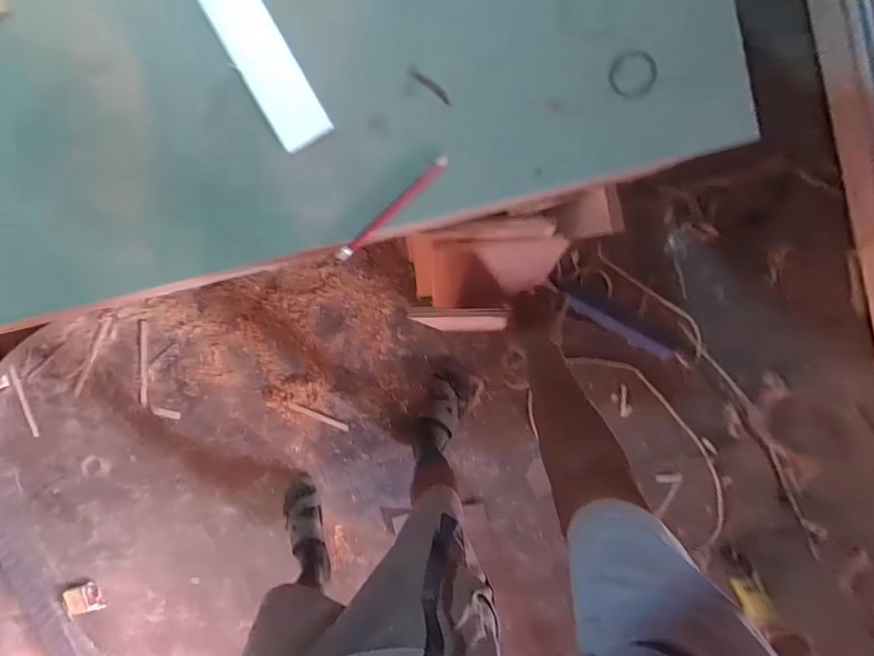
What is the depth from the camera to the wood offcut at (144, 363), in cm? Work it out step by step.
Opposite edges: (144, 320), (143, 406)
True span across the view ≈ 24.4 cm
Apparent span = √((144 - 143)² + (406 - 320)²) = 86 px
Focal length ≈ 460 px
Depth = focal length × true span / apparent span = 460 × 24.4 / 86 = 130.5 cm
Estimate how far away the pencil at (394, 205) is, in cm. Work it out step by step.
Opposite edges: (338, 259), (448, 158)
True span across the view ≈ 14.1 cm
Apparent span = √((448 - 338)² + (259 - 158)²) = 149 px
Depth = focal length × true span / apparent span = 460 × 14.1 / 149 = 43.5 cm
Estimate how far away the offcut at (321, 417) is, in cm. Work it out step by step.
Opposite edges: (287, 404), (349, 429)
True span across the view ≈ 18.9 cm
Apparent span = √((349 - 287)² + (429 - 404)²) = 67 px
Depth = focal length × true span / apparent span = 460 × 18.9 / 67 = 129.8 cm
